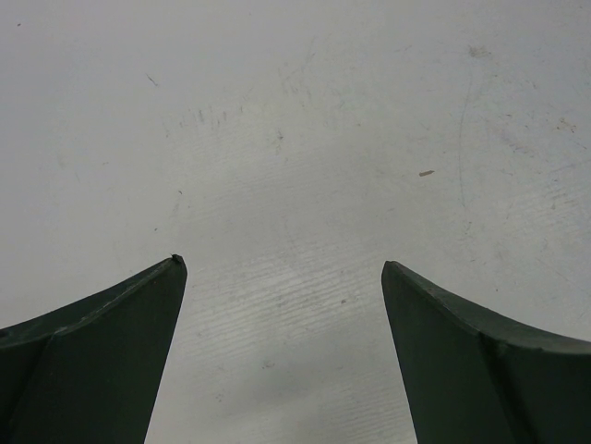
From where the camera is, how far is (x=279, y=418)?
0.250 m

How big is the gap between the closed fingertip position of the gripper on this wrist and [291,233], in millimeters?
136

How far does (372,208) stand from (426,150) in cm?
6.8

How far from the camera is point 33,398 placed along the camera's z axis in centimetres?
6.6

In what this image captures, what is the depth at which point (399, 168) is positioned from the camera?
295 mm

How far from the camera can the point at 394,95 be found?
0.314 meters

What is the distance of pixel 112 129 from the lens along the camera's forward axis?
1.044 ft

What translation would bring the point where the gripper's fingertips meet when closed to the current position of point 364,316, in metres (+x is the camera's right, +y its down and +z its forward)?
(0.057, 0.049, 0.116)

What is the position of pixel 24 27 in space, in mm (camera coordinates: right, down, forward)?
(-265, -196, 354)

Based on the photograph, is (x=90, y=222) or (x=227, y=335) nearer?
(x=227, y=335)

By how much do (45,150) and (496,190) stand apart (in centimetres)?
38.2

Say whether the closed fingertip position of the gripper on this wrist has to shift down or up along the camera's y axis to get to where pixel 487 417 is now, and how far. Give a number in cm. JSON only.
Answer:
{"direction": "down", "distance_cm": 2.0}

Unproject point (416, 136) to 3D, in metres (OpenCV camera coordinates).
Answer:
(0.103, -0.075, 0.302)

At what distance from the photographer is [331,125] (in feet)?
1.013

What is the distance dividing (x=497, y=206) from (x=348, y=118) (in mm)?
139

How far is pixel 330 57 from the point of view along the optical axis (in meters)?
0.327

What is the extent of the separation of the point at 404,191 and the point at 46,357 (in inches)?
10.42

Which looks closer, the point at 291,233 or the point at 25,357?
the point at 25,357

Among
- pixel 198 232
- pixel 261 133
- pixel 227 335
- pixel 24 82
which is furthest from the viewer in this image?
pixel 24 82

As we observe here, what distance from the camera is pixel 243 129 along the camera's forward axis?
31.2 cm

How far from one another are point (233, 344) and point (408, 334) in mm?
178

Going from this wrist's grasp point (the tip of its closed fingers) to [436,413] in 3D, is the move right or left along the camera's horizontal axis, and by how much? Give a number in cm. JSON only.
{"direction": "right", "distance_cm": 4.2}

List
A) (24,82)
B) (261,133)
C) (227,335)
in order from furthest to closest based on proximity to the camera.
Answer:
(24,82), (261,133), (227,335)

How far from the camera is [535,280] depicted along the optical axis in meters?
0.266

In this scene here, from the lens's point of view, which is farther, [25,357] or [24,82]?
[24,82]

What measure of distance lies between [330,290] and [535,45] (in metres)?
0.286

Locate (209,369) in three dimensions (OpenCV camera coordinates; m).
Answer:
(-0.061, 0.103, 0.261)
